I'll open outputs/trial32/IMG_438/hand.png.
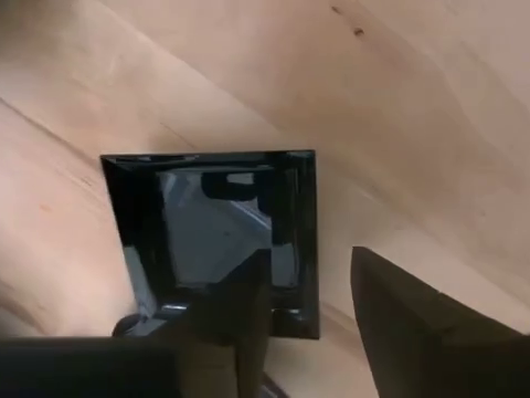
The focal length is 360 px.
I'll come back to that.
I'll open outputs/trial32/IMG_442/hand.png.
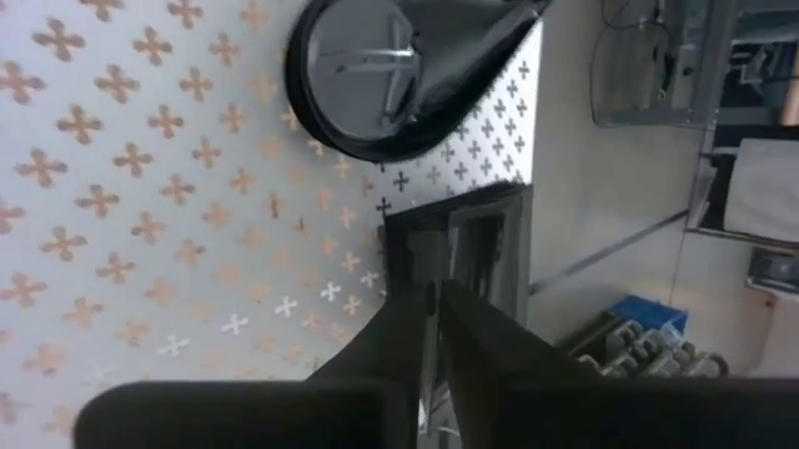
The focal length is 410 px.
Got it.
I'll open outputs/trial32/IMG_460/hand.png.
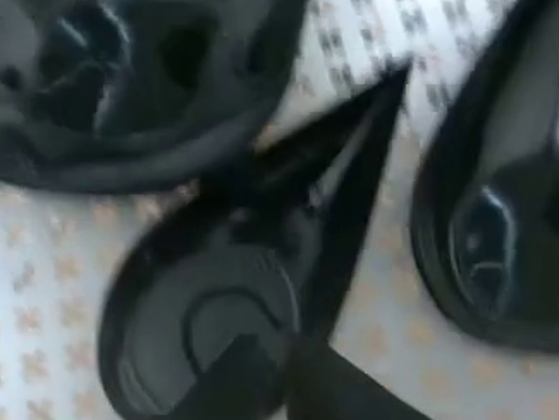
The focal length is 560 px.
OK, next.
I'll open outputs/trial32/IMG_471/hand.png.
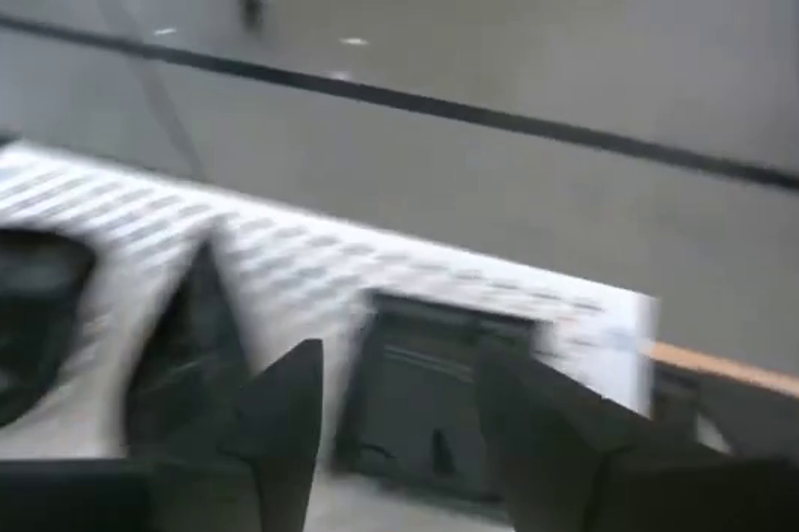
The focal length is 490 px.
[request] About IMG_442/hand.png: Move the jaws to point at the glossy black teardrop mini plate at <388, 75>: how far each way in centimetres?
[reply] Left 1.3 cm, up 5.6 cm
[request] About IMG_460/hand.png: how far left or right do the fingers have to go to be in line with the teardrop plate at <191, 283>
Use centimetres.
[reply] Left 1.8 cm
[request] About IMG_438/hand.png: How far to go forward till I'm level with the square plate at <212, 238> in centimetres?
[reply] Approx. 1.6 cm
